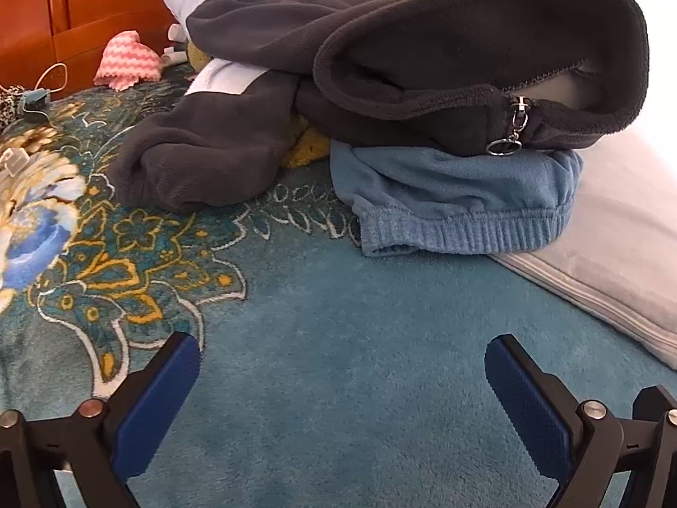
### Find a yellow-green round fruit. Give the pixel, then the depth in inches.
I don't see a yellow-green round fruit.

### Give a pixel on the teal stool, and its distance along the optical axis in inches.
I don't see any teal stool in this image.

### Point to the blue knit garment, then give the depth in inches.
(x=457, y=197), 8 in

### At which pixel can you see a teal floral blanket, and how far away, in inches?
(x=277, y=343), 6 in

